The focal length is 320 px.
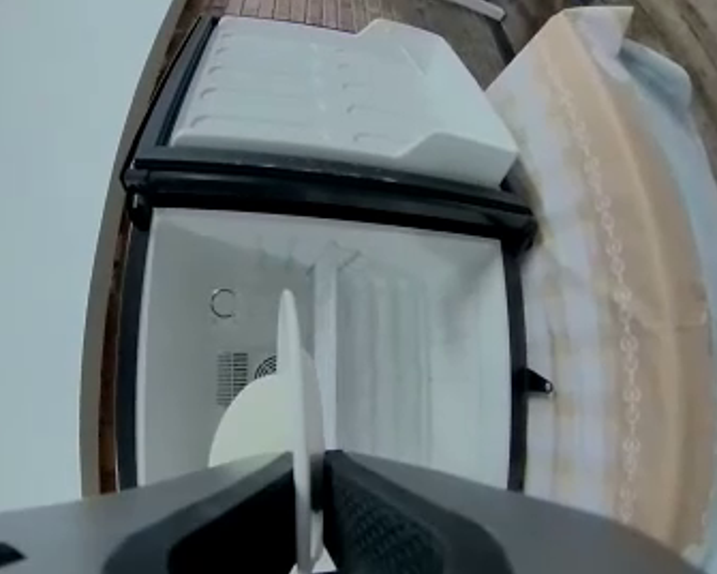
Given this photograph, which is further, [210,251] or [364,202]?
[210,251]

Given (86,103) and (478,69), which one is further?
(478,69)

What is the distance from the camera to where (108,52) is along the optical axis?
58.9cm

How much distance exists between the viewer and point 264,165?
0.284 meters

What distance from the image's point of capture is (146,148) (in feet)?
0.829

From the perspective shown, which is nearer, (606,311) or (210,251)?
(606,311)

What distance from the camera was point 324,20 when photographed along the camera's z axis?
1.025m

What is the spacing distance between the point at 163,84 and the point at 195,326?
348mm

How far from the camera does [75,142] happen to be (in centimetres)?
52.3

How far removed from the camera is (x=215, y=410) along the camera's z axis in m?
0.455

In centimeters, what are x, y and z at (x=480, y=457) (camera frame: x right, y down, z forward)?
(17.9, 23.9, 42.4)

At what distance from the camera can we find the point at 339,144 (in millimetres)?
326

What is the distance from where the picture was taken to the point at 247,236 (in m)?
0.357

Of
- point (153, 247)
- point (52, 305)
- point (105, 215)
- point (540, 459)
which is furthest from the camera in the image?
point (105, 215)

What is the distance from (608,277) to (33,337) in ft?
2.958

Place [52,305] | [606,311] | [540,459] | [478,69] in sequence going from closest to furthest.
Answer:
[606,311] → [540,459] → [52,305] → [478,69]

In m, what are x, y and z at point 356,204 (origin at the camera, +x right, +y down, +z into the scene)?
(-0.001, -0.087, 0.337)

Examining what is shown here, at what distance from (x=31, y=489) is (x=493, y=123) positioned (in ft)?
3.227

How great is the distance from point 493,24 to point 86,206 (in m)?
2.032

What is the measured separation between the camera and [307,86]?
0.397 metres

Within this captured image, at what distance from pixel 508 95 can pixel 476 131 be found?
13.5 cm

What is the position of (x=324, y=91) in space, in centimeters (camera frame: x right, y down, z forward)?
(-4.0, -26.7, 40.3)

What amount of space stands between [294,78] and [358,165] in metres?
0.198
